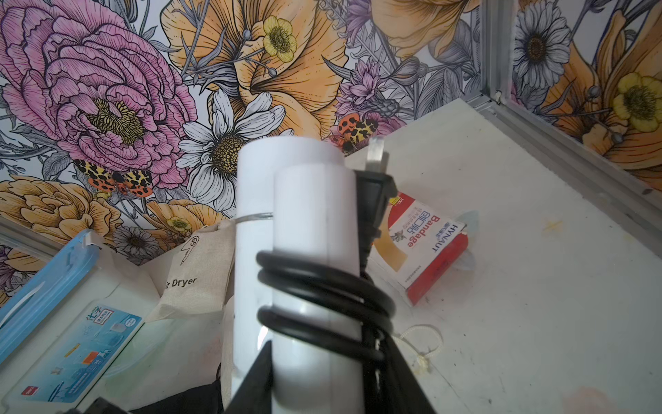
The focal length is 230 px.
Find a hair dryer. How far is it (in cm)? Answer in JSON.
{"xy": [308, 214], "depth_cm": 7.9}
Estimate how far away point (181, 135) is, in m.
0.520
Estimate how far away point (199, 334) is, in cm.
43.5
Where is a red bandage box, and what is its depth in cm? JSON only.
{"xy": [427, 250], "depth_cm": 27.7}
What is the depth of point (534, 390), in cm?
20.5
